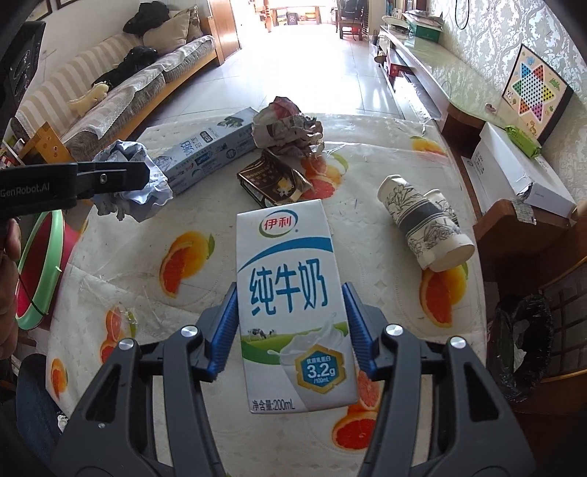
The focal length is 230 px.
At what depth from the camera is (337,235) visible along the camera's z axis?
202 mm

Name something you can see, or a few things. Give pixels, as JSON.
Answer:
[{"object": "black-bagged bin", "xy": [520, 352]}]

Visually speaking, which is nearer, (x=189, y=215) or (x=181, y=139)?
(x=189, y=215)

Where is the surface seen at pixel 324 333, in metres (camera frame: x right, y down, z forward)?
(0.014, 0.046, 0.092)

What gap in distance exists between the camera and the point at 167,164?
0.228m

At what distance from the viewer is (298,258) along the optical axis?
11.1cm

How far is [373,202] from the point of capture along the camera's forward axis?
0.218 m

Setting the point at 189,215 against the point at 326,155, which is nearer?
the point at 189,215

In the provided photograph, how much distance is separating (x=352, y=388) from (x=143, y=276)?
21.9cm

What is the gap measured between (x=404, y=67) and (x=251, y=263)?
1.261 metres

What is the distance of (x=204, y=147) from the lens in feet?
0.753

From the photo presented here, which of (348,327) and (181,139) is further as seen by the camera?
(181,139)

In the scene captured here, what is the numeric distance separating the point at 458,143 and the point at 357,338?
0.726m

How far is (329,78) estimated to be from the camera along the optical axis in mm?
1335

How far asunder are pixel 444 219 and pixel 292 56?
2.270m

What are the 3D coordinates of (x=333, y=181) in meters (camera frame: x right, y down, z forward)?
(0.044, -0.053, 0.237)

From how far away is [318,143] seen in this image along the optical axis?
0.793ft

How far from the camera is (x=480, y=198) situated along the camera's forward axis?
415 millimetres
